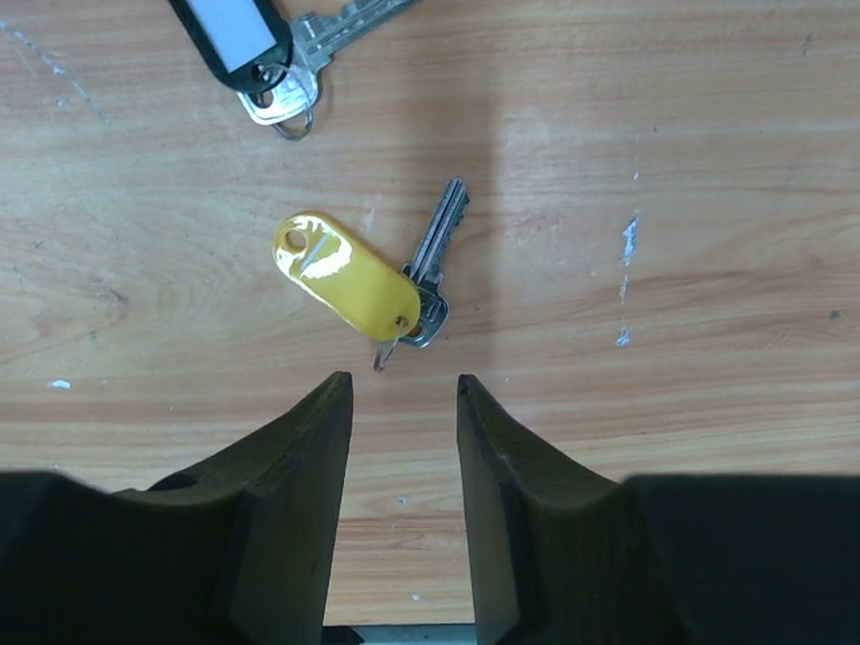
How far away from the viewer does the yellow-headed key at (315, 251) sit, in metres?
0.152

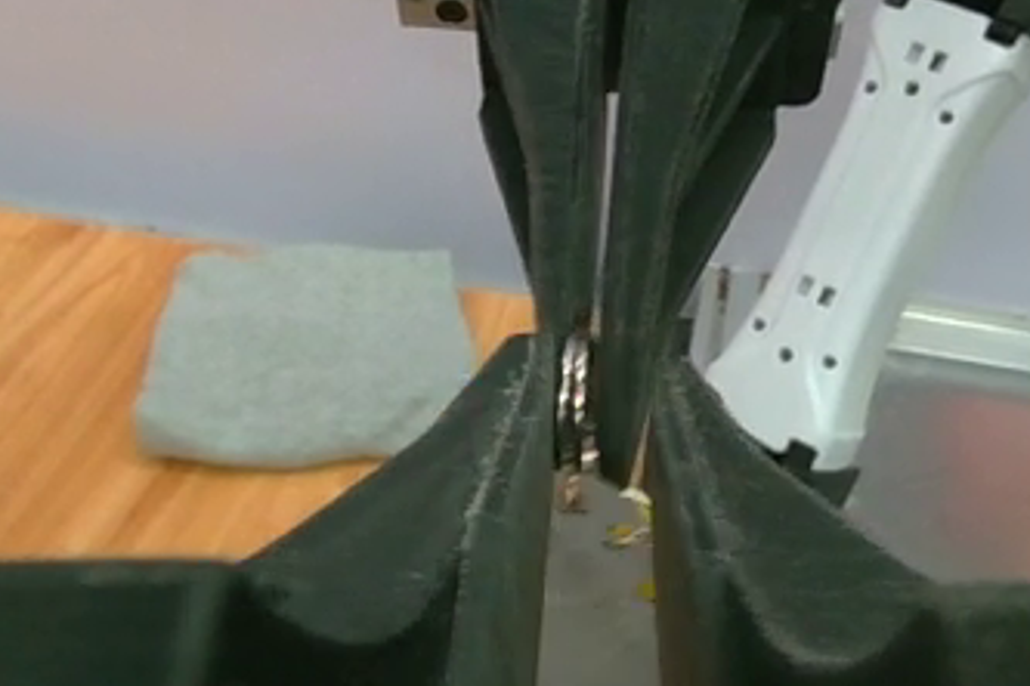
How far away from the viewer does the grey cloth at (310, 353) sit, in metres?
0.724

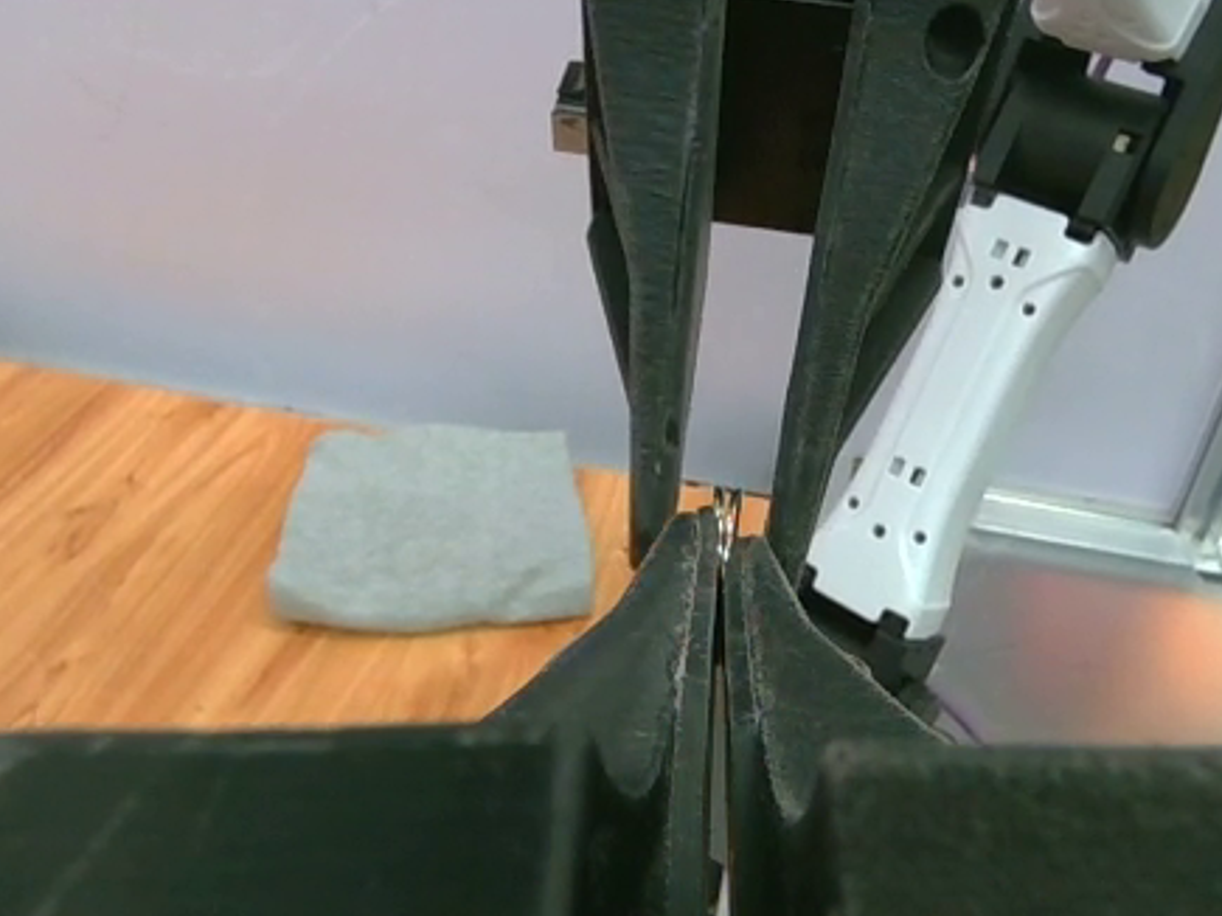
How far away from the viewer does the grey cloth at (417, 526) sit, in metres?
0.702

